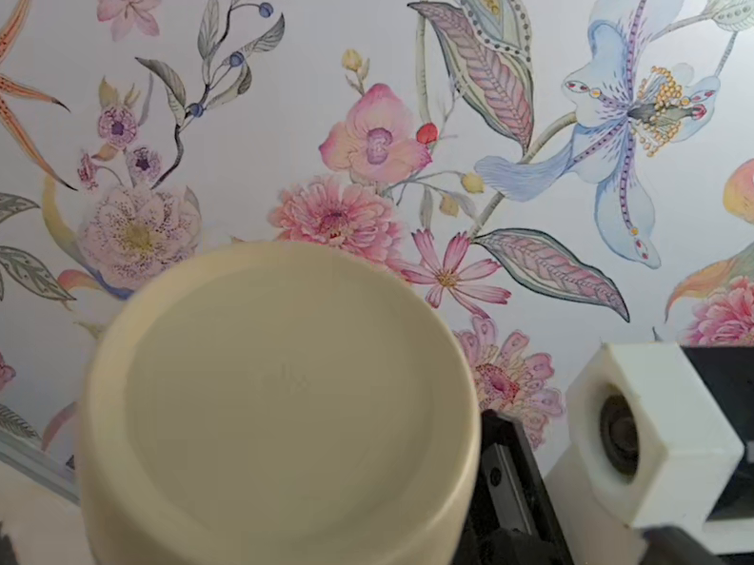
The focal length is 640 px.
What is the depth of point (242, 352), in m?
0.129
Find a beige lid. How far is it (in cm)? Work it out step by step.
Location: (279, 411)
Opposite edges: (79, 440), (475, 468)
Apparent size = √((475 - 79)² + (468 - 440)²) = 397 px
Real size ≈ 7.0 cm
Distance = focal length × real size / apparent size = 640 × 7.0 / 397 = 11.3 cm
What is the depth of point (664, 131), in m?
0.554
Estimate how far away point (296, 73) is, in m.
0.562
